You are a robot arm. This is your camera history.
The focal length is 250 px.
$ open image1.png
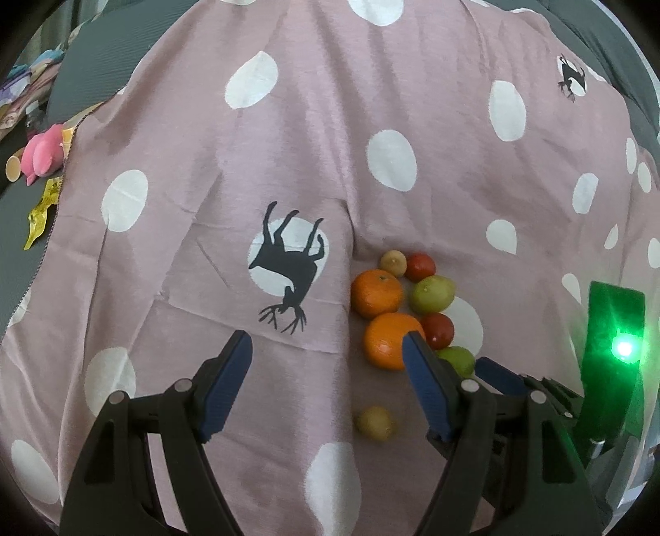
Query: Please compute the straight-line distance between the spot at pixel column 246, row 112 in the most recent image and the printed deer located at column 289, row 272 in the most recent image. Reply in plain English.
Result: My estimate is 15.9 centimetres.
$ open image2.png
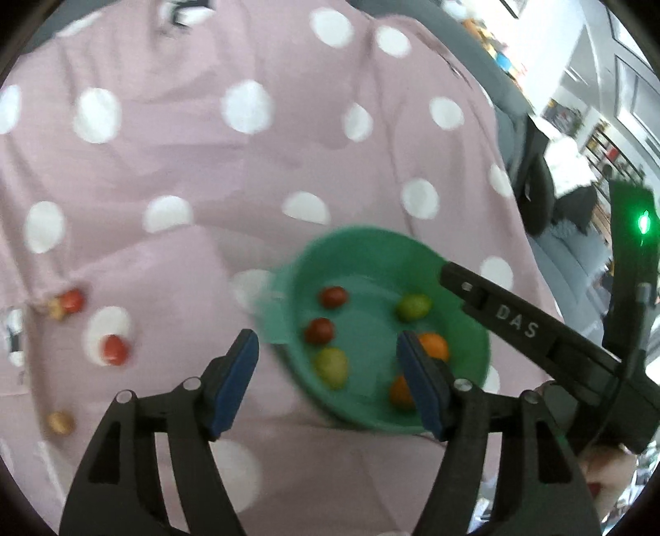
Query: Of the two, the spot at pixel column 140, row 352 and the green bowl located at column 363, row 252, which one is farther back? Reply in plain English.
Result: It's the green bowl located at column 363, row 252.
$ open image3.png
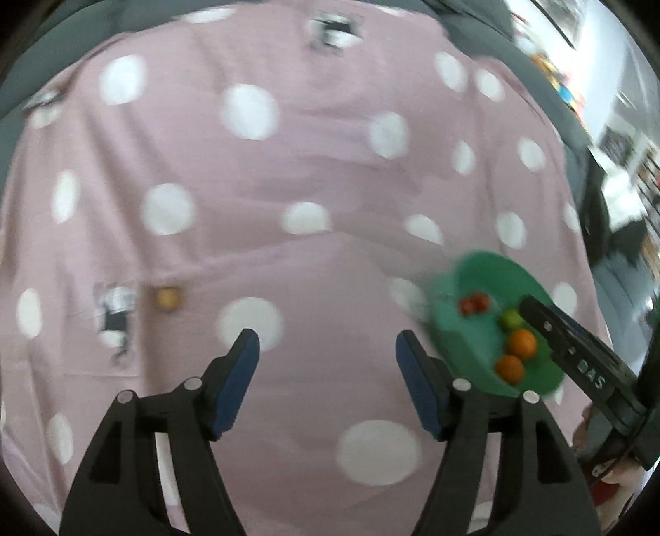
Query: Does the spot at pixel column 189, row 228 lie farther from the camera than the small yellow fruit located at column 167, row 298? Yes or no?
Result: yes
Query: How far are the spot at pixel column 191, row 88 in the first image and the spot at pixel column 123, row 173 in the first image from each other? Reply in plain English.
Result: Somewhere around 11.8 centimetres.
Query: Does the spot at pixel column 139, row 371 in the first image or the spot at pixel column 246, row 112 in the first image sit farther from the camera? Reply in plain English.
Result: The spot at pixel column 246, row 112 in the first image is the more distant one.
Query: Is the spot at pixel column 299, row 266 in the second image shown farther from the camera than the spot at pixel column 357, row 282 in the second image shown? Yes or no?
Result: no
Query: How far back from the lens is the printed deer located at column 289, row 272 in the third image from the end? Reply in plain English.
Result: About 20.2 centimetres.
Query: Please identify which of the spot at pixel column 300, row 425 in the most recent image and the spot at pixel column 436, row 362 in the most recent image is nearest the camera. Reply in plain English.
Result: the spot at pixel column 436, row 362 in the most recent image
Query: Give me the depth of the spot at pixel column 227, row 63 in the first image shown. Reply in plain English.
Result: The spot at pixel column 227, row 63 in the first image shown sits about 18.5 centimetres away.
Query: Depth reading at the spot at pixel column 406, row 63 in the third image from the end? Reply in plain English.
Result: The depth is 18.8 centimetres.
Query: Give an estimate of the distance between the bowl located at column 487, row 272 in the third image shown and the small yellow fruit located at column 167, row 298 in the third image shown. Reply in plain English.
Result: It comes to 39.9 centimetres.
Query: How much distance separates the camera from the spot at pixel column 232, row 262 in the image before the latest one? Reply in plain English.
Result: Roughly 24.5 centimetres from the viewpoint.
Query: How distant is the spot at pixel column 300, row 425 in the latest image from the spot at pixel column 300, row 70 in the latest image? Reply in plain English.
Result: Straight line: 37.8 centimetres.
